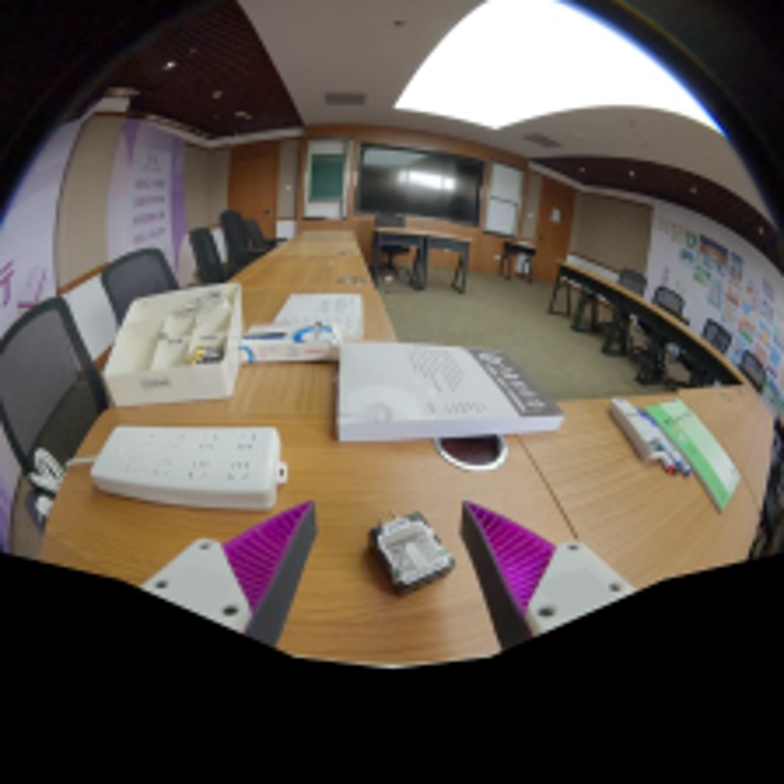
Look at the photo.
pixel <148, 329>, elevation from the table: 3.1 inches
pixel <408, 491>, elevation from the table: 0.0 inches
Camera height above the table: 9.1 inches
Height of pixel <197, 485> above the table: 1.1 inches
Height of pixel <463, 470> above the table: 0.0 inches
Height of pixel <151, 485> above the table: 1.2 inches
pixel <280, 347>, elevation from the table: 1.0 inches
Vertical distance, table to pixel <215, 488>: 1.1 inches
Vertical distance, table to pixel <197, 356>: 2.2 inches
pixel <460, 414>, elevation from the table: 1.0 inches
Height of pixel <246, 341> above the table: 1.3 inches
